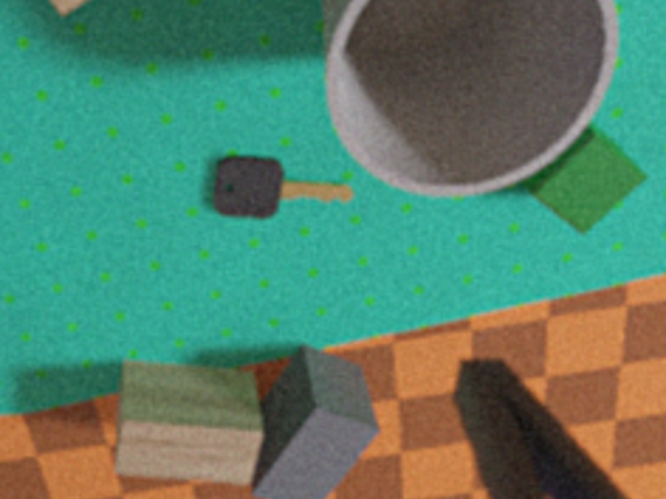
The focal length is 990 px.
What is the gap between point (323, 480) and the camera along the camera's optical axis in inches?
15.43

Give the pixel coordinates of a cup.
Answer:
[461,43]

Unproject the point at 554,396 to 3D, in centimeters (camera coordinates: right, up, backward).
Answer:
(9.4, -6.3, -44.2)

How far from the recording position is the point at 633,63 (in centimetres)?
36.0

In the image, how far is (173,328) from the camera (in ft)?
1.275

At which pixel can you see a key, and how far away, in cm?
(263, 187), 35.7 cm

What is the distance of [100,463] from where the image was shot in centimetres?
42.2

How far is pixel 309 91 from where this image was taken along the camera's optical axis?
1.128 feet

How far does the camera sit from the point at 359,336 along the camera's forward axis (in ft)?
1.333

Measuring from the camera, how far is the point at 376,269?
15.33 inches

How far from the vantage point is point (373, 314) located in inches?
15.79
